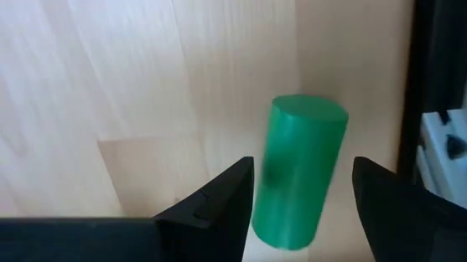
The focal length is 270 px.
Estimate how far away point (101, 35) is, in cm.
10.8
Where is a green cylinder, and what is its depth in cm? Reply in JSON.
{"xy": [306, 138], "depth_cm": 9.8}
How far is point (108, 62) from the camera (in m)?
0.11
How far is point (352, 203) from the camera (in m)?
0.15
